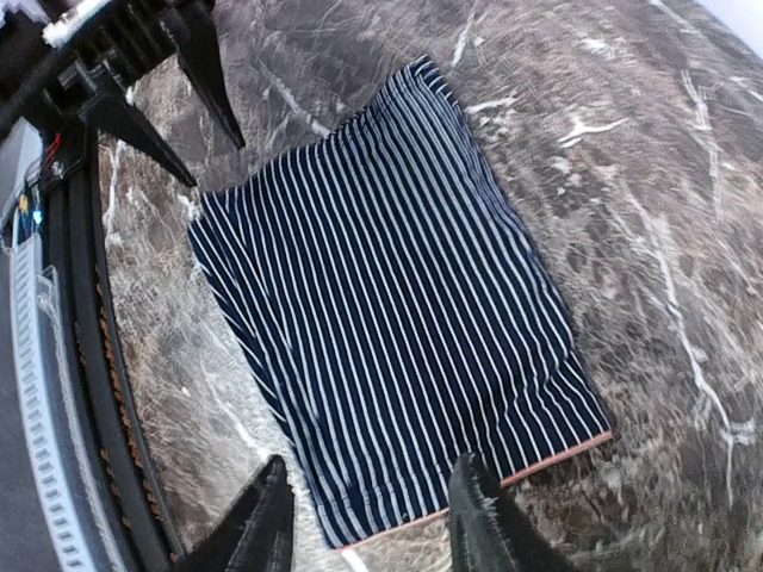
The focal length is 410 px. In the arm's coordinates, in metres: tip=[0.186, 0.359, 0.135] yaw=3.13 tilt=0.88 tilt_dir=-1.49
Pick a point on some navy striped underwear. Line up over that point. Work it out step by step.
Navy striped underwear: at (390, 303)
Spot straight below the gripper: (396, 478)
Offset right in the image ≈ -0.002 m
Offset up in the image ≈ 0.096 m
Image right, in the arm's axes = (cos(yaw), sin(yaw)) = (cos(3.13), sin(3.13)) = (-1.000, 0.012)
Image up, in the arm's axes = (-sin(yaw), cos(yaw)) = (-0.012, -1.000)
Move = offset right × image right + offset up × image up = -0.002 × (-1.000, 0.012) + 0.096 × (-0.012, -1.000) = (0.001, -0.096) m
New position = tip + move = (0.186, 0.359) + (0.001, -0.096) = (0.187, 0.263) m
Distance to move = √(0.001² + (-0.096)²) = 0.096 m
Lined up to begin with (within 0.02 m)? 0.096 ≥ 0.02, so no
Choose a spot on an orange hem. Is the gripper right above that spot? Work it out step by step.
Orange hem: at (608, 435)
Spot straight below the gripper: (396, 478)
Offset right in the image ≈ 0.117 m
Offset up in the image ≈ 0.013 m
Image right, in the arm's axes = (cos(yaw), sin(yaw)) = (cos(3.13), sin(3.13)) = (-1.000, 0.012)
Image up, in the arm's axes = (-sin(yaw), cos(yaw)) = (-0.012, -1.000)
Move = offset right × image right + offset up × image up = 0.117 × (-1.000, 0.012) + 0.013 × (-0.012, -1.000) = (-0.117, -0.012) m
New position = tip + move = (0.186, 0.359) + (-0.117, -0.012) = (0.069, 0.347) m
Distance to move = √((-0.117)² + (-0.012)²) = 0.118 m
Lined up (within 0.02 m)? 0.118 ≥ 0.02, so no
